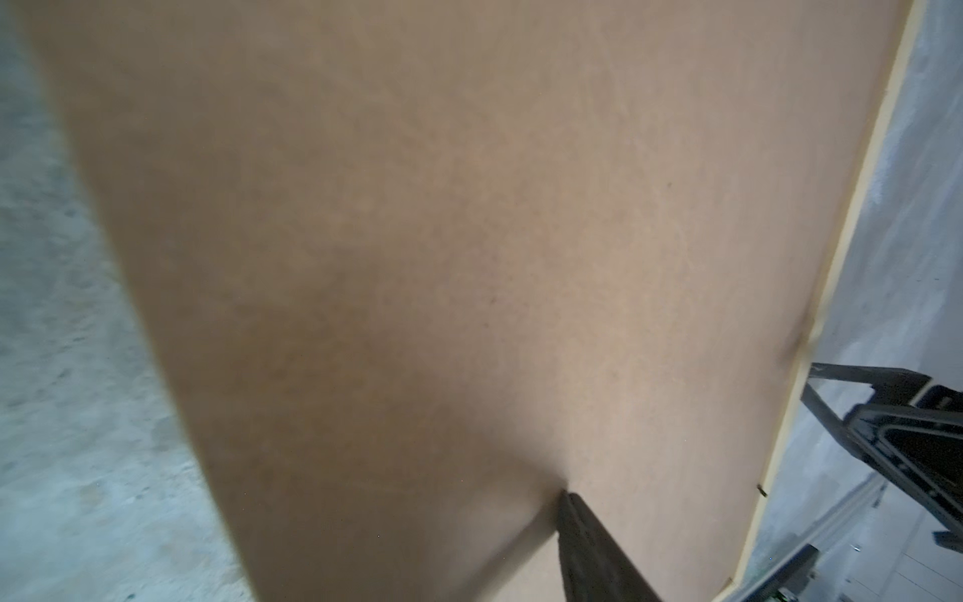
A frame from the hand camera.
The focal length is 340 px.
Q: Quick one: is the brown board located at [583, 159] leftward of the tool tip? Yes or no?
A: No
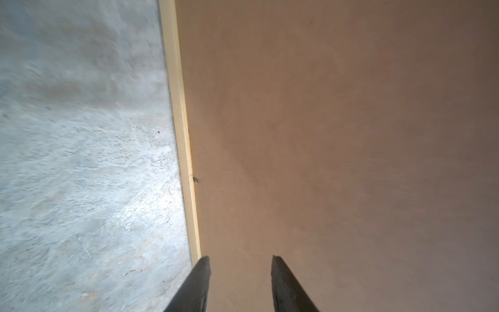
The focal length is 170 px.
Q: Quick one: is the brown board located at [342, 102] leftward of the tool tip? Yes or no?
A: No
